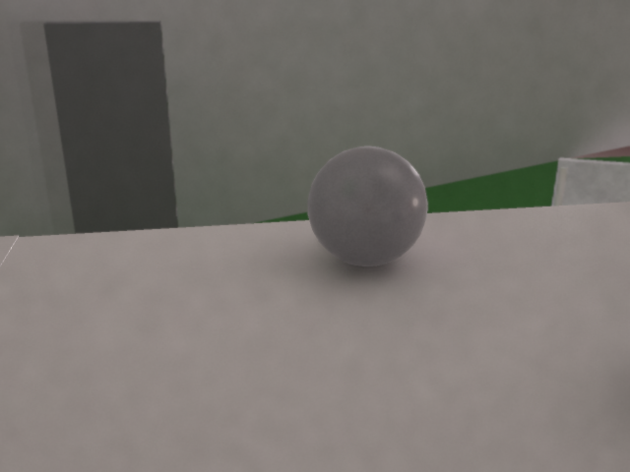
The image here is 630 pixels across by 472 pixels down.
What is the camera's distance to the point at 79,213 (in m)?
3.080

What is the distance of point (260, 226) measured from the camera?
0.278 meters

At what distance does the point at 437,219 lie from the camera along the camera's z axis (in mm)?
286

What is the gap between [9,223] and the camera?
3.377 meters

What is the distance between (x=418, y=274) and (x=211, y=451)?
0.109 metres

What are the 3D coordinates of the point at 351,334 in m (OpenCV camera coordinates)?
(0.011, 0.030, 0.201)

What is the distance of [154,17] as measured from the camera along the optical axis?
337.8 cm

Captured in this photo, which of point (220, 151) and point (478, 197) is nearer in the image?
point (220, 151)

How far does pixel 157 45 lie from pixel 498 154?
2.950 m

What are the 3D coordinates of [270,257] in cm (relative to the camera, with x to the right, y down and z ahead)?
(-1.7, 0.8, 25.1)

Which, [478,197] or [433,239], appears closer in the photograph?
[433,239]

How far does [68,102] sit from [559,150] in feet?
12.633

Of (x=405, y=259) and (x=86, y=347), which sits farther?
(x=405, y=259)

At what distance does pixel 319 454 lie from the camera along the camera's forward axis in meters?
0.154

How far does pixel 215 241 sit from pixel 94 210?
2988 millimetres

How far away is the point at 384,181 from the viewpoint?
0.220 m

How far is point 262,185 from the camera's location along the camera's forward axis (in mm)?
4039
